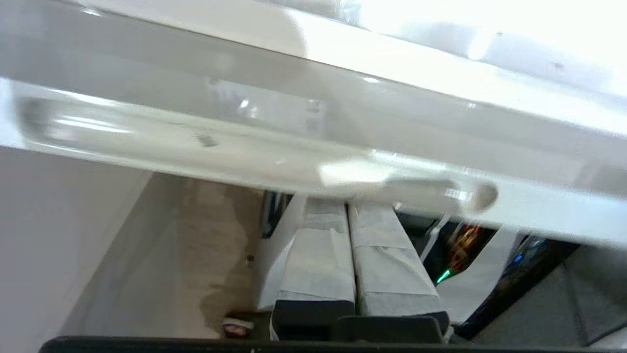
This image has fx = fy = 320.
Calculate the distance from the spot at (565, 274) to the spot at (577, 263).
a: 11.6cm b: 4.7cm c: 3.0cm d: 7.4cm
b
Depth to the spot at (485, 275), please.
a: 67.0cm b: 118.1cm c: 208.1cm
a
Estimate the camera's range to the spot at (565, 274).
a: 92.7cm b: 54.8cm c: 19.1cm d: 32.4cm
a
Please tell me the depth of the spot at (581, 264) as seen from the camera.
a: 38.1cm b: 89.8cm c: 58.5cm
b
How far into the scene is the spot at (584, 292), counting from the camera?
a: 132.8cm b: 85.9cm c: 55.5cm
b
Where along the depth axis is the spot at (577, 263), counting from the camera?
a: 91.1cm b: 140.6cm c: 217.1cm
a
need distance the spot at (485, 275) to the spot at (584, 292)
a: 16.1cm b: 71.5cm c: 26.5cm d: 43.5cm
d
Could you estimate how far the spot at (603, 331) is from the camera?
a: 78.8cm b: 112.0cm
a
